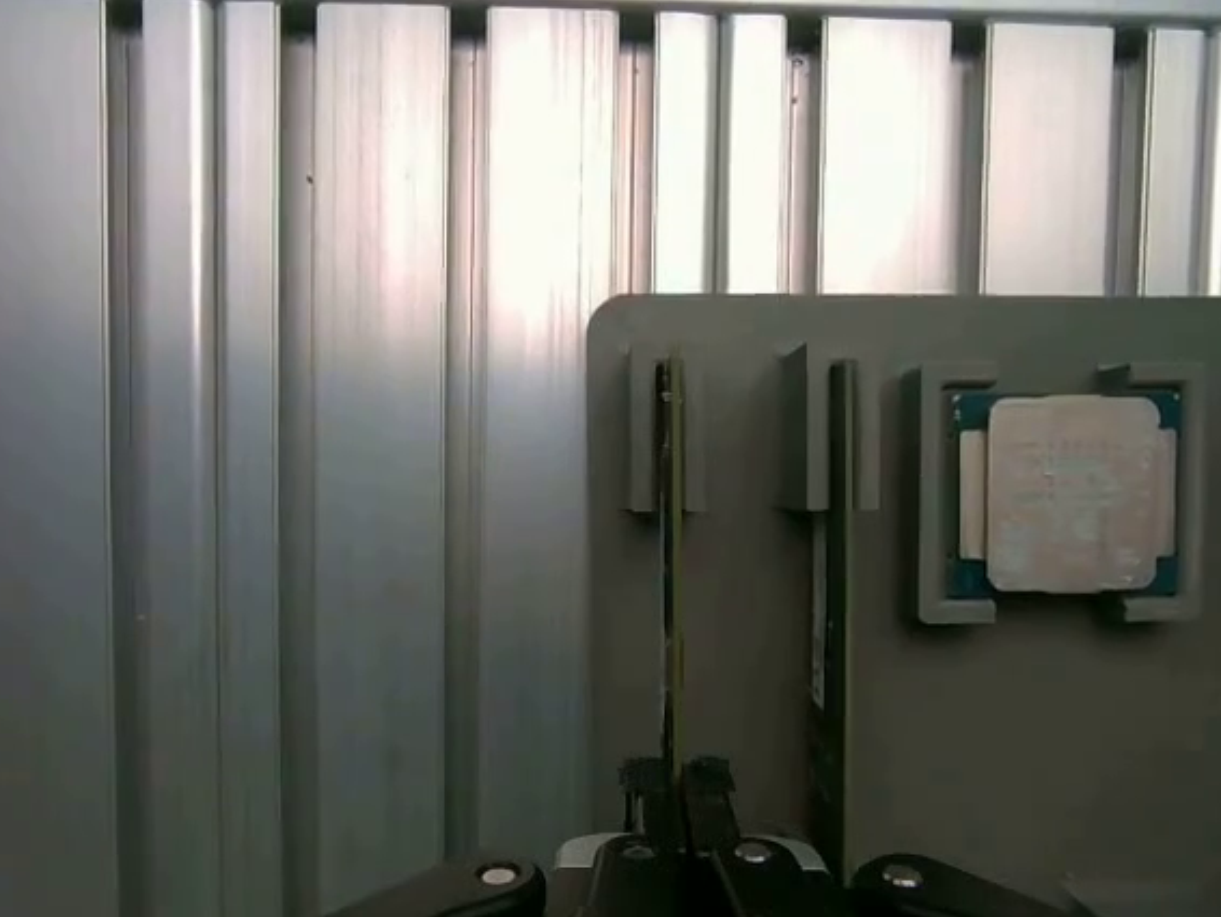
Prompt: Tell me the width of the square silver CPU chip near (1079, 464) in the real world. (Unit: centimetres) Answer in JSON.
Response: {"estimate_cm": 4.3}

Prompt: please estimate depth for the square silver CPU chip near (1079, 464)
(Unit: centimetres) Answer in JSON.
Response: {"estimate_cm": 18.4}

